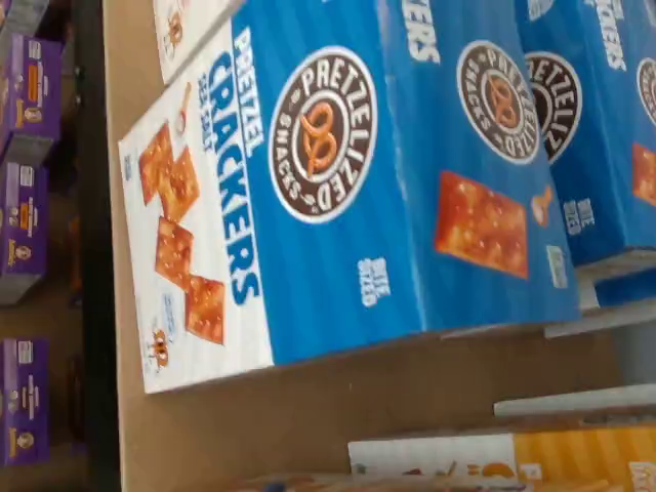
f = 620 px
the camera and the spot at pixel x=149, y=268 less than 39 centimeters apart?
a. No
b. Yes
b.
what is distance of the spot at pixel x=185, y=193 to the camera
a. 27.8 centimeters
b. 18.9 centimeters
a.
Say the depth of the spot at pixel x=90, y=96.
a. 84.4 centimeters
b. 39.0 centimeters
b.
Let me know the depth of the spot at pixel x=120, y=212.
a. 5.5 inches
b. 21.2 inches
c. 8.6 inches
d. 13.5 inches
d.
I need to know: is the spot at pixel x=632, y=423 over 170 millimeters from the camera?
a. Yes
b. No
a.
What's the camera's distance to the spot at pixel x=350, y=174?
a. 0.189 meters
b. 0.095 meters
a.
